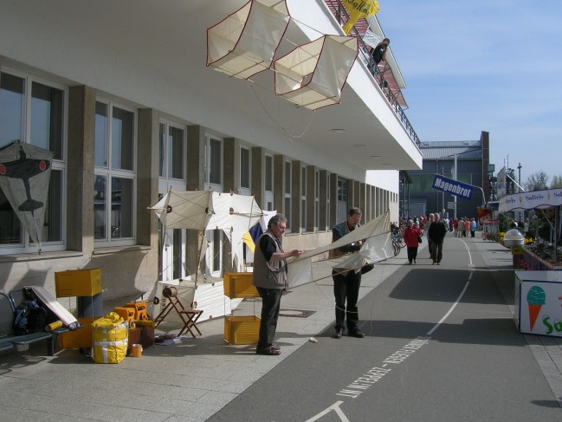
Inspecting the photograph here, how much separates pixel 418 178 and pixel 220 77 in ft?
233

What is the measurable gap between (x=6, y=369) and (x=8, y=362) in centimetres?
29

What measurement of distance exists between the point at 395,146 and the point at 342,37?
1420cm

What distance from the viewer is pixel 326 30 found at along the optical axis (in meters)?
11.2

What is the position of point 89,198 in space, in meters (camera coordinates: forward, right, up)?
(9.36, -3.19, 0.20)

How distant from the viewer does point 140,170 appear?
11.3 meters

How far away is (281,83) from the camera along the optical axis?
9337 millimetres

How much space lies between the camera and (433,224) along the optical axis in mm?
21365

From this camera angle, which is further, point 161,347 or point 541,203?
point 541,203

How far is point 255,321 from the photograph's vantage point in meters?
7.88

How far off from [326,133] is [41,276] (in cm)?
1241

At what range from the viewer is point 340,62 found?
8.98m

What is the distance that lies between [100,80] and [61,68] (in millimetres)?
984

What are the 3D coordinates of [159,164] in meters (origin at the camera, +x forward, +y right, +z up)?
(12.24, -2.64, 1.02)

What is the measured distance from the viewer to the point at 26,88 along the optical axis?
28.0 ft

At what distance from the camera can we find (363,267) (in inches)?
329

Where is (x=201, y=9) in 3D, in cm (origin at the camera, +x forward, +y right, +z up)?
(848, -120, 302)

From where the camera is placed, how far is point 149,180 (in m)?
11.2

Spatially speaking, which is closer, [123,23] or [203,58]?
[123,23]

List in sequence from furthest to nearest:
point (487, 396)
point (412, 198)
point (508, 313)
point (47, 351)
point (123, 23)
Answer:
1. point (412, 198)
2. point (508, 313)
3. point (123, 23)
4. point (47, 351)
5. point (487, 396)

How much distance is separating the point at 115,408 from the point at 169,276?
7262 mm

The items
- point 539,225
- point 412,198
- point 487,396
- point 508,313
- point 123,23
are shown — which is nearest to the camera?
point 487,396

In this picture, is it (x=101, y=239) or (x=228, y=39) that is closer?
(x=228, y=39)
